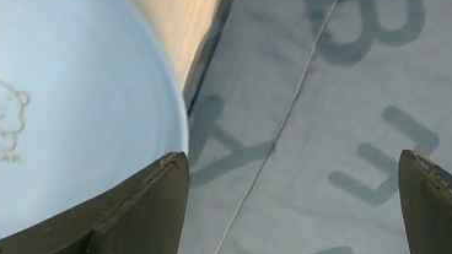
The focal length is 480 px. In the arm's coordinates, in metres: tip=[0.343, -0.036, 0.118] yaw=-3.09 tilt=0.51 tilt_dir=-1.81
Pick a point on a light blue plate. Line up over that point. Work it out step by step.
Light blue plate: at (35, 95)
Going straight down, the gripper lands at: (262, 67)
Gap right in the image ≈ -0.112 m
Gap up in the image ≈ -0.008 m
Image right, in the arm's axes = (cos(yaw), sin(yaw)) = (cos(-3.09), sin(-3.09)) = (-0.999, -0.052)
Image up, in the arm's axes = (-sin(yaw), cos(yaw)) = (0.052, -0.999)
Move = gap right × image right + gap up × image up = -0.112 × (-0.999, -0.052) + (-0.008) × (0.052, -0.999) = (0.111, 0.014) m
New position = tip + move = (0.343, -0.036) + (0.111, 0.014) = (0.454, -0.022) m
Length of the move = √(0.111² + 0.014²) = 0.112 m
Lined up to begin with (within 0.02 m)? 0.112 ≥ 0.02, so no
